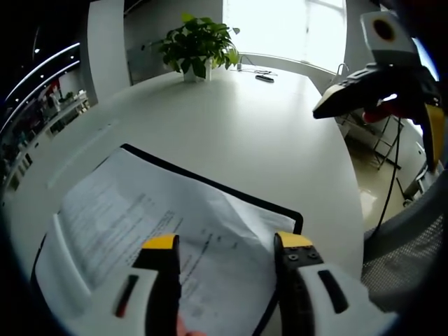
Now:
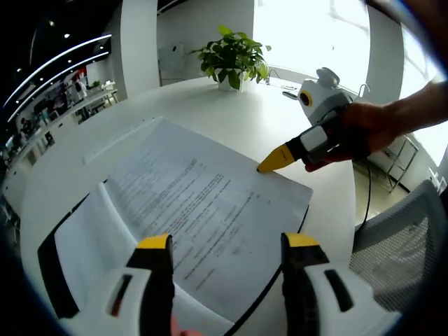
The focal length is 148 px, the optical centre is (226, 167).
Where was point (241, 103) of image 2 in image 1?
[210, 93]
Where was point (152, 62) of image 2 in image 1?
[121, 65]
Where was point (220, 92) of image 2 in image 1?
[185, 84]
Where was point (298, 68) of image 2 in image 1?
[272, 53]
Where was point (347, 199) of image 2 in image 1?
[351, 201]
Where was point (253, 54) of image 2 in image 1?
[219, 38]
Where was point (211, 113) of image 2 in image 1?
[170, 108]
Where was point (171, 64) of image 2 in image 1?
[141, 64]
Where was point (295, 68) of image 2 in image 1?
[268, 54]
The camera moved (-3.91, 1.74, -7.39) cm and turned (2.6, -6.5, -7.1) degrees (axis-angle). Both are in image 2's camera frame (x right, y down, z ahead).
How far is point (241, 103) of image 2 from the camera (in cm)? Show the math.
In image 1: (210, 93)
Lens distortion: too large to triangulate
Depth by eye: about 53.6 cm
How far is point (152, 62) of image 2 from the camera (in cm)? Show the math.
In image 1: (121, 65)
Lens distortion: too large to triangulate
Depth by eye: about 195.3 cm
